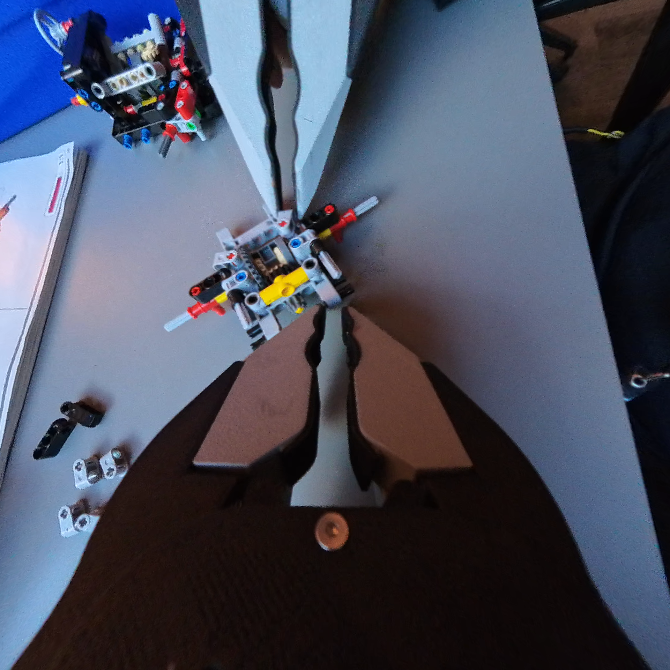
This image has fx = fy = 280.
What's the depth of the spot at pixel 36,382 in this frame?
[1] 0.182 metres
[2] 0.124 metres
1
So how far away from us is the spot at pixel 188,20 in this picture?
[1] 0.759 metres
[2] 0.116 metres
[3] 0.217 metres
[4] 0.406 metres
2
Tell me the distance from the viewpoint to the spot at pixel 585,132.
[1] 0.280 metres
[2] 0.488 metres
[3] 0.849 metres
1
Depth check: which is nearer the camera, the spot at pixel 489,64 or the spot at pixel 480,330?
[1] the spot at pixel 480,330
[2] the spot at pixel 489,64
1
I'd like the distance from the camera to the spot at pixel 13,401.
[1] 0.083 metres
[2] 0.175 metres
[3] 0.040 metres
2
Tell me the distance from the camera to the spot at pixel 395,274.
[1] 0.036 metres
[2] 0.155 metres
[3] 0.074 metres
2
